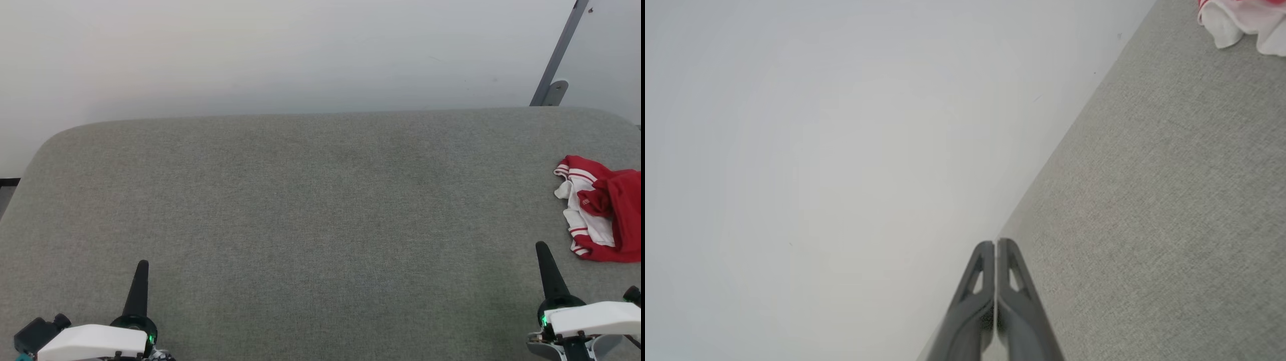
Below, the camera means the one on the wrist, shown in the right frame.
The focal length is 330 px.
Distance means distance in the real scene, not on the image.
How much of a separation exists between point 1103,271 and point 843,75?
1.674 feet

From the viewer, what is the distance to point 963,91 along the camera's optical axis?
1.876 feet

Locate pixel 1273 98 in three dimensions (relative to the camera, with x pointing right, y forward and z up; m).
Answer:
(0.167, 0.163, 0.045)

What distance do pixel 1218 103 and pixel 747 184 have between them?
0.719 meters

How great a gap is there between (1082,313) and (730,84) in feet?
2.048

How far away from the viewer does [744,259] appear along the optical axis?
2.308ft

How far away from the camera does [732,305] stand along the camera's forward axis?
0.771 metres

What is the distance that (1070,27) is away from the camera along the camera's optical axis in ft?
1.714

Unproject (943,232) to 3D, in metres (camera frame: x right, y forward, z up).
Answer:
(-0.046, 0.693, -0.112)

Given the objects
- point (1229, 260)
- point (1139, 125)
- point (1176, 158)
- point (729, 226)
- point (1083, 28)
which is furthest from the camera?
point (729, 226)

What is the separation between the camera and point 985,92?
0.573 meters

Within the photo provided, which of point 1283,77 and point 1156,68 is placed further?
point 1156,68

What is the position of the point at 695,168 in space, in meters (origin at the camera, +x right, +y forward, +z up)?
(-0.488, 0.613, 0.021)

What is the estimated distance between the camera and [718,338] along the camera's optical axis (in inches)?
32.24

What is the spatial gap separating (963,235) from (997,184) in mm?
138

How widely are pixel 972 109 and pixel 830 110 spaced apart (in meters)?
0.247

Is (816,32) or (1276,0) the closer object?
(1276,0)

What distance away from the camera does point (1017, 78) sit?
562 mm

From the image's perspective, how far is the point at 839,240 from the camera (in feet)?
2.262

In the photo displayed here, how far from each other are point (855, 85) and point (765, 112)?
16.2cm

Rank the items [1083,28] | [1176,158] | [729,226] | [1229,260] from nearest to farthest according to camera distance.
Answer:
[1229,260]
[1176,158]
[1083,28]
[729,226]

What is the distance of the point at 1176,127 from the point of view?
0.221 m

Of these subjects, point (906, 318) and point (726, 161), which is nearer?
point (726, 161)
